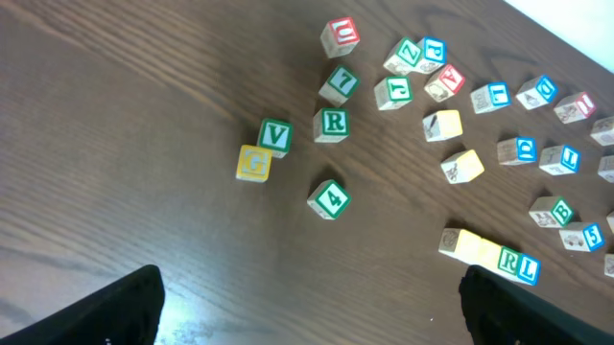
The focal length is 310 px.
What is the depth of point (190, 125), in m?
0.318
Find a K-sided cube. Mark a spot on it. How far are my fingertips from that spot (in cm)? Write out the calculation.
Where the fingertips would meet: at (306, 283), depth ≈ 9.5 cm
K-sided cube: at (535, 95), depth ≈ 41.7 cm
Ahead = object depth - fingertip depth = 41.7 - 9.5 = 32.2 cm
Right of the fingertips ≈ 30.7 cm
Down from the fingertips ≈ -13.9 cm
Straight-line distance = √(ahead² + right² + down²) = √(32.2² + 30.7² + (-13.9)²) = 46.6 cm
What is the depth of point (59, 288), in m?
0.270
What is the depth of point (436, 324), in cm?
36.0
